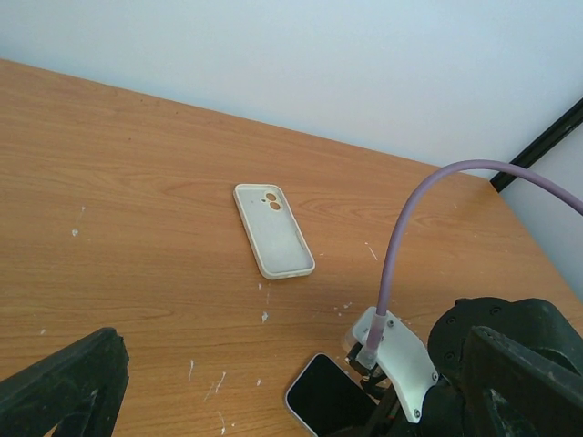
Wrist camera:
depth to the white case located at (x=272, y=229) ... 482mm.
depth to the spot at (x=431, y=30) ... 582mm.
depth to the spot at (x=206, y=372) ... 333mm.
depth to the spot at (x=121, y=95) ... 543mm.
depth to the spot at (x=34, y=316) ... 305mm.
